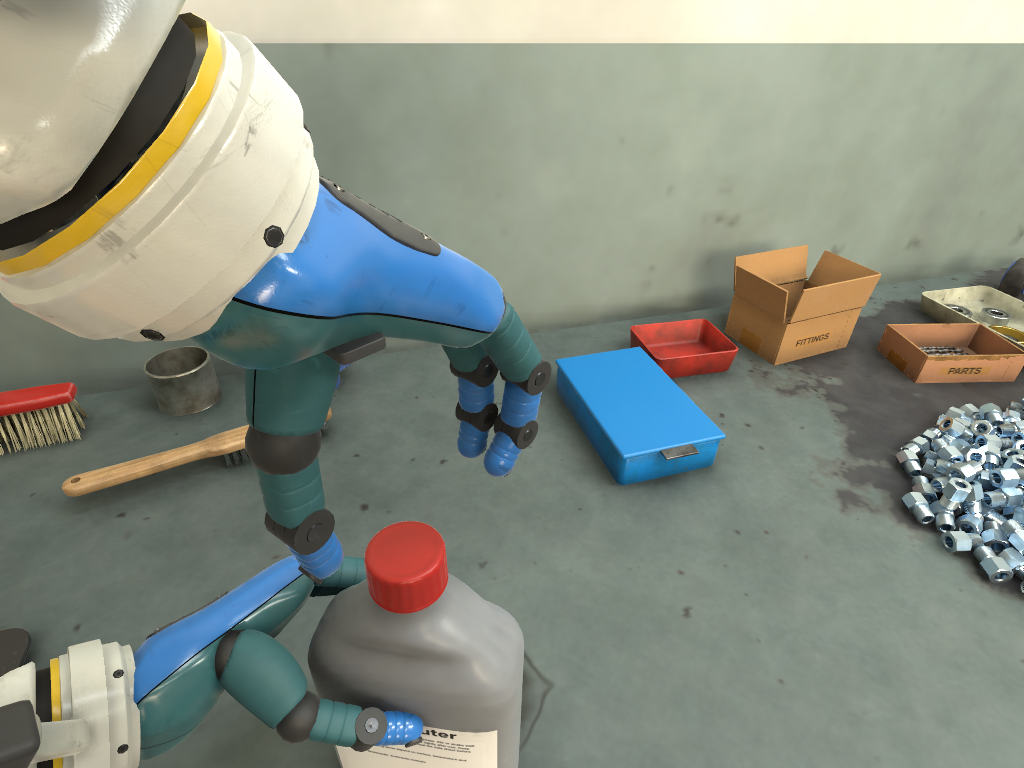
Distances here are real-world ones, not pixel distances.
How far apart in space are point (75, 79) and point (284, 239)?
39mm

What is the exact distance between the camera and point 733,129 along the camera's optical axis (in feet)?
2.84

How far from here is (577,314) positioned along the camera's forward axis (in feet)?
3.17

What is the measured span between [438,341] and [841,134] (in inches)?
40.36

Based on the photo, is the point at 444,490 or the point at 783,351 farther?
the point at 783,351

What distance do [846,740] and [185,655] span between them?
44.7cm

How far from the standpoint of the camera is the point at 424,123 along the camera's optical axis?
0.73 meters

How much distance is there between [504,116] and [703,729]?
28.26 inches

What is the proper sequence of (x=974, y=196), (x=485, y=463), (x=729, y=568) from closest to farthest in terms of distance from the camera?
1. (x=485, y=463)
2. (x=729, y=568)
3. (x=974, y=196)

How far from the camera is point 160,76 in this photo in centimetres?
8.7

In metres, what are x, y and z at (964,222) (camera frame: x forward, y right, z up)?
(1.126, 0.903, 0.322)

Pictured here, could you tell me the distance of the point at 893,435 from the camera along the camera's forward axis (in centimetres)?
71.1

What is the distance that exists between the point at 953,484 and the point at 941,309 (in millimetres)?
526

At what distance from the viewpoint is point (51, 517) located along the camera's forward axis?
577 mm

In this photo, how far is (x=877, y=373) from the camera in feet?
2.73

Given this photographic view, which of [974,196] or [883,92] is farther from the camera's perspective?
[974,196]

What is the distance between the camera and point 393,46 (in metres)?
0.68

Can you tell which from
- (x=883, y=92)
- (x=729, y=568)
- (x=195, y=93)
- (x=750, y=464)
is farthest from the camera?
(x=883, y=92)

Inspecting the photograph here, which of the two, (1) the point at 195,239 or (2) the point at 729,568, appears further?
(2) the point at 729,568

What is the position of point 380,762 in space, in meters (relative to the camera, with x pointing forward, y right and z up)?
(0.336, -0.078, -0.226)

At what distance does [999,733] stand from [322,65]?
2.948ft

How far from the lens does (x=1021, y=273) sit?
1024 millimetres

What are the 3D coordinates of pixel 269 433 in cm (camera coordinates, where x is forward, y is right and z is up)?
(16.9, -7.3, -1.5)
